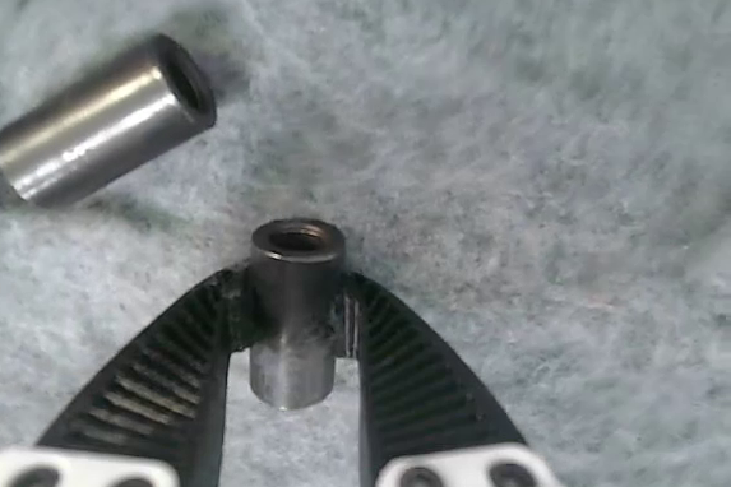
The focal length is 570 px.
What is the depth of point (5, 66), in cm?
10.6
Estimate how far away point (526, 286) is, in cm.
11.9
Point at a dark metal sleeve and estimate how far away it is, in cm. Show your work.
Position in the image: (146, 102)
Endpoints: (7, 178), (199, 71)
Span in pixels = √((199 − 7)² + (178 − 71)²) = 220 px
Actual span ≈ 3.7 cm
Distance from the camera = focal length × actual span / span in pixels = 570 × 3.7 / 220 = 9.6 cm
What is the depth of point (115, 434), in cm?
7.9
